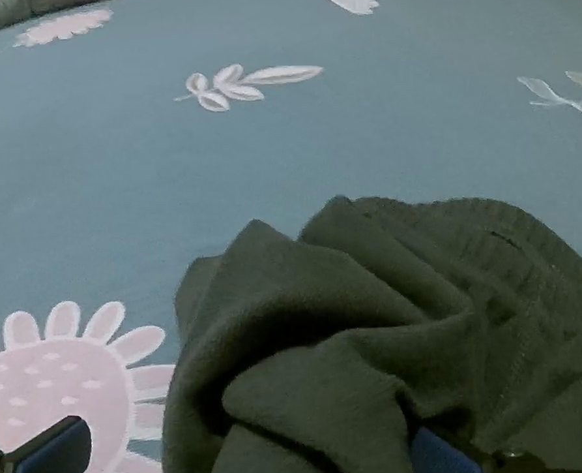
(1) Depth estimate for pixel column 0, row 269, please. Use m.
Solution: 0.250 metres
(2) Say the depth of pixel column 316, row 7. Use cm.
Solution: 55.3 centimetres
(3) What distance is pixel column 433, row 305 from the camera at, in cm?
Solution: 13.5 centimetres
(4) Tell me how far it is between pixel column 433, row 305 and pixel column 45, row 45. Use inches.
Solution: 24.0 inches
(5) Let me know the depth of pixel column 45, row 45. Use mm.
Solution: 546 millimetres
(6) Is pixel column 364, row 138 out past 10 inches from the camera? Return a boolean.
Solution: True
